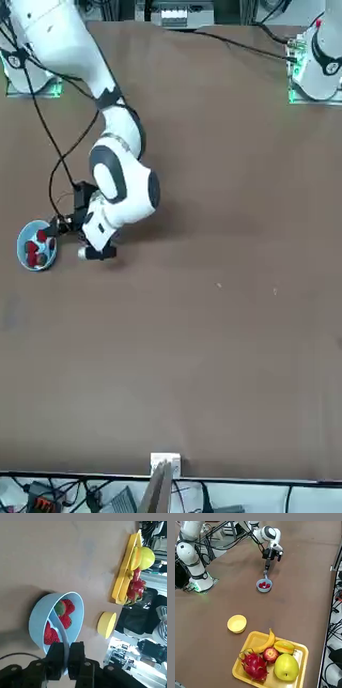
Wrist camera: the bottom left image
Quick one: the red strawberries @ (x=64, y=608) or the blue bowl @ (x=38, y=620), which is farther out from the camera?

The red strawberries is more distant.

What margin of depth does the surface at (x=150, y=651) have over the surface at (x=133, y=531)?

The surface at (x=150, y=651) is 1550 millimeters farther back.

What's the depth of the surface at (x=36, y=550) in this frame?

Depth: 194 millimeters.

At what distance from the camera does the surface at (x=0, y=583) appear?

Somewhere near 161 millimeters.

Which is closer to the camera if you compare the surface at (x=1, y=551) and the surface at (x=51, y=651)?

The surface at (x=51, y=651), I think.

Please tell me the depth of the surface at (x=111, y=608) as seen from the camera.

It's roughly 710 millimeters from the lens.

